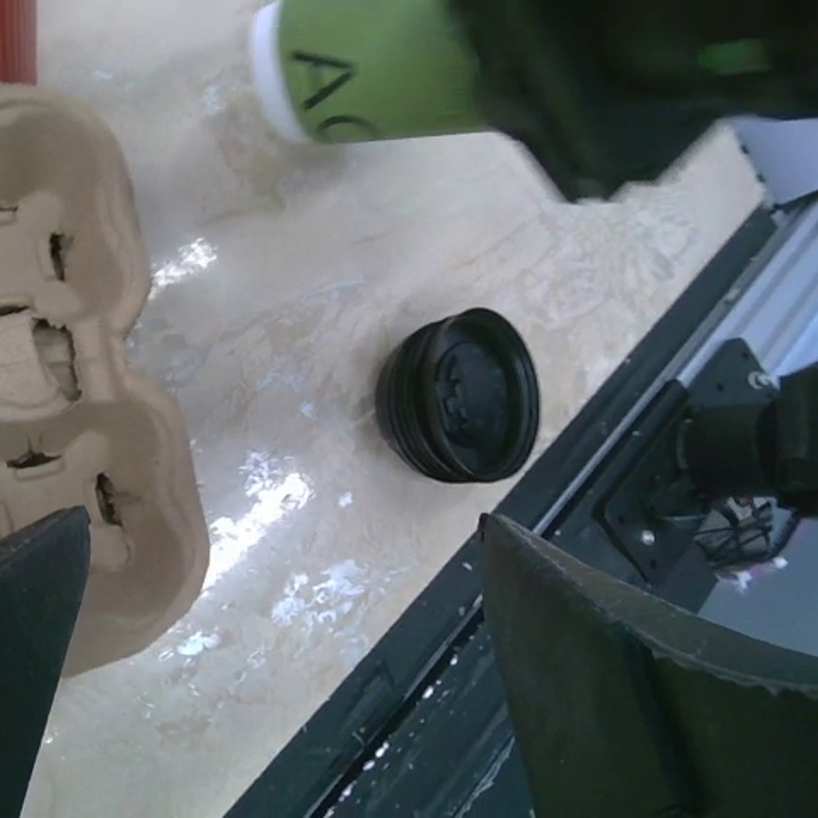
The gap from the gripper tips to the green cup is around 20.0 cm.
